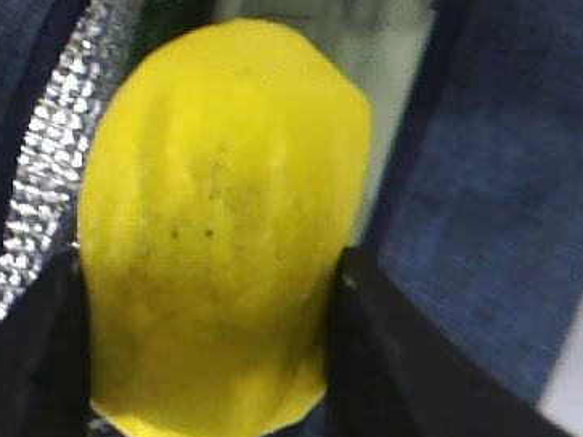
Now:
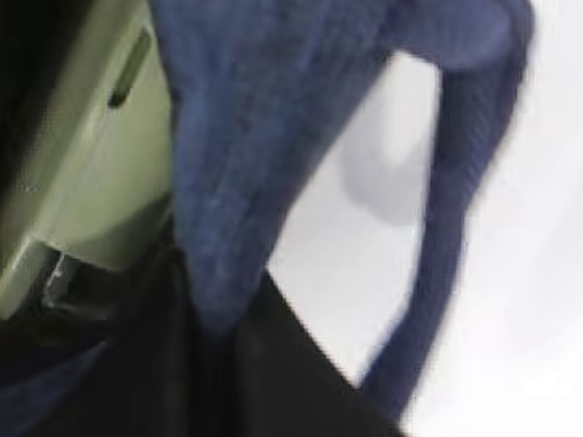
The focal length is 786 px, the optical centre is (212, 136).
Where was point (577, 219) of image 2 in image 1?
out of view
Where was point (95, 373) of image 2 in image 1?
on the gripper
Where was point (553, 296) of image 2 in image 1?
out of view
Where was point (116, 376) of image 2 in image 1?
on the gripper
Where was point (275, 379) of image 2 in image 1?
on the gripper
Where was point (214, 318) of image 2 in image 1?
on the gripper
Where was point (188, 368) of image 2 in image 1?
on the gripper
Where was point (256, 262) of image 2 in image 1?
on the gripper
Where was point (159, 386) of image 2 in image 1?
on the gripper
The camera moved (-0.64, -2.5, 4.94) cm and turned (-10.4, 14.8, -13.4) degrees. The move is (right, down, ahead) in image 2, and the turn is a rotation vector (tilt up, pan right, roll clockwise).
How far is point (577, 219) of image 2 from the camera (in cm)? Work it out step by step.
In image 1: out of view, so can't triangulate
Estimated depth ~ 22.2 cm
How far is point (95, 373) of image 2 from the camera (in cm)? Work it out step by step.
In image 1: it moves with the camera, so can't triangulate
Estimated depth ~ 8.3 cm
